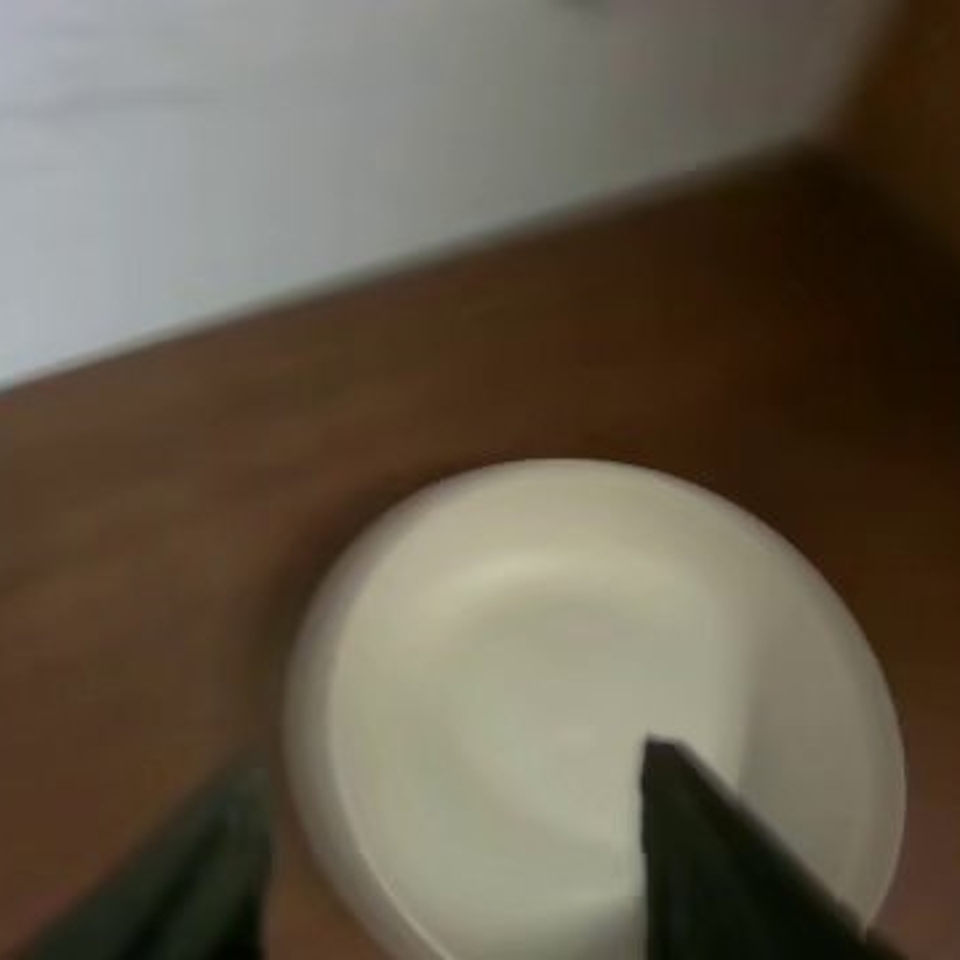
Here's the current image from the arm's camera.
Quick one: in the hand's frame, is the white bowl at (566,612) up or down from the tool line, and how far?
It's 13.7 cm down.
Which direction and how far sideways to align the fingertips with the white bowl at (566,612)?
Approximately 5.6 cm right.
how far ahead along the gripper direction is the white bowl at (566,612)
About 24.4 cm.
